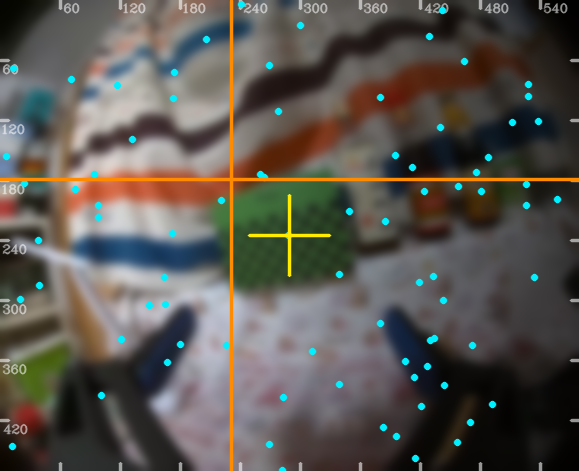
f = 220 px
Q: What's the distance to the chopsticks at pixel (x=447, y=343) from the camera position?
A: 23.6 cm
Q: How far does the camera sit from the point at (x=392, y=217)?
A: 29.8 cm
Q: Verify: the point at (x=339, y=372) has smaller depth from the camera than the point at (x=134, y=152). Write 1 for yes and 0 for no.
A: 1
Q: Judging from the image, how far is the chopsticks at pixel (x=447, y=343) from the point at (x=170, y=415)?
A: 41.0 cm
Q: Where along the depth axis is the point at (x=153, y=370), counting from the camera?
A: 6.1 cm
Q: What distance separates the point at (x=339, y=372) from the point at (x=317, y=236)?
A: 19.6 cm
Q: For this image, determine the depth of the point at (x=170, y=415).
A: 20.9 cm
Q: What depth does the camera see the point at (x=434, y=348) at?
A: 6.4 cm
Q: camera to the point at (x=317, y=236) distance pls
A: 27.3 cm
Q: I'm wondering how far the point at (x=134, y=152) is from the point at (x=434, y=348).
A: 53.1 cm
